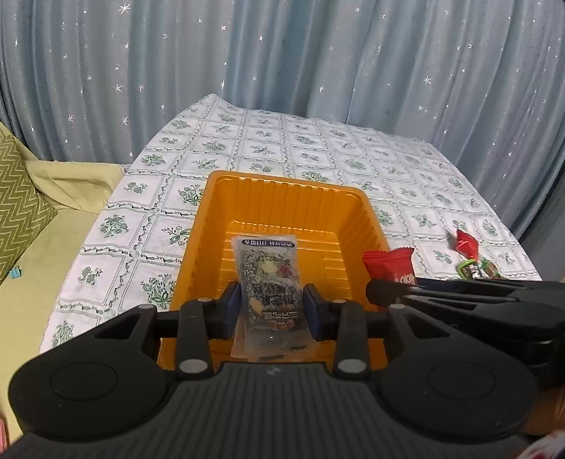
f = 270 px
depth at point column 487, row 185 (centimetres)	108.1
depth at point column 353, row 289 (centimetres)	31.7
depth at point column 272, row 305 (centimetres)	14.5
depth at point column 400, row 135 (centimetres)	85.3
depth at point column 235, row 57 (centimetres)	67.6
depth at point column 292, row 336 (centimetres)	13.9
